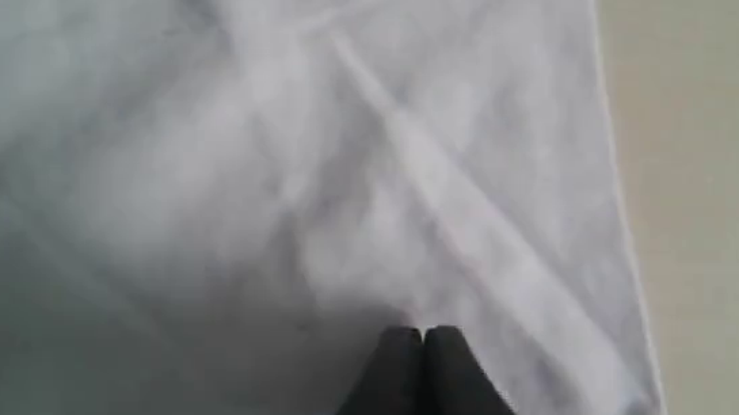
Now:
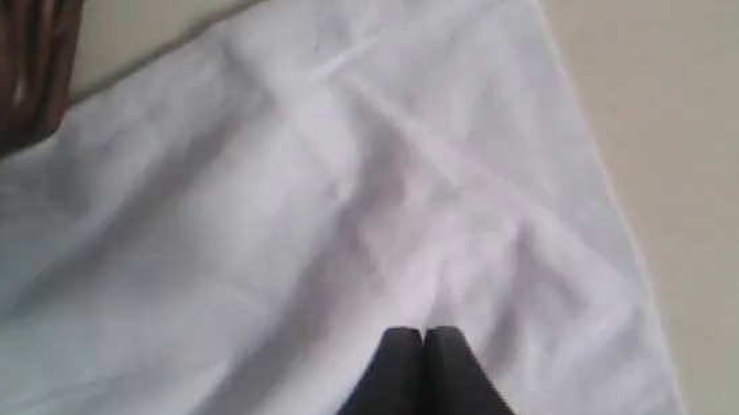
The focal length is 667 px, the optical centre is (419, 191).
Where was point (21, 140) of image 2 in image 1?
out of view
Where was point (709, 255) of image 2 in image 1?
out of view
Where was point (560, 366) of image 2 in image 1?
[561, 128]
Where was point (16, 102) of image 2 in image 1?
out of view
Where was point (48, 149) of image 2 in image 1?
out of view
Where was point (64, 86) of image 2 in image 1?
out of view
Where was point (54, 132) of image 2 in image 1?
out of view
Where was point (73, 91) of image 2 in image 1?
out of view
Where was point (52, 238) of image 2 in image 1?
out of view
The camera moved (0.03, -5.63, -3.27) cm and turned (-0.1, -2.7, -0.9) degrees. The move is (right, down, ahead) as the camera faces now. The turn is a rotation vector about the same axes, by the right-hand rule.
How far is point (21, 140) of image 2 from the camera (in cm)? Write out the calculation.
In image 1: out of view, so can't triangulate
Depth by eye ≈ 16.0 cm
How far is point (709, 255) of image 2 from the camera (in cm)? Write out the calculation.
In image 1: out of view, so can't triangulate
Depth by eye ≈ 16.6 cm
